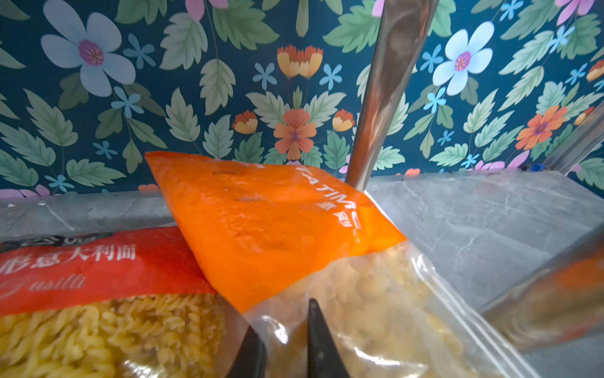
- the spot at pixel x=422, y=220 observed depth (mm): 326
- less depth (the spot at pixel x=222, y=202 vs the spot at pixel x=466, y=262): spot at pixel x=222, y=202
- dist the spot at pixel x=422, y=220 to the spot at pixel x=466, y=262 (mm): 72
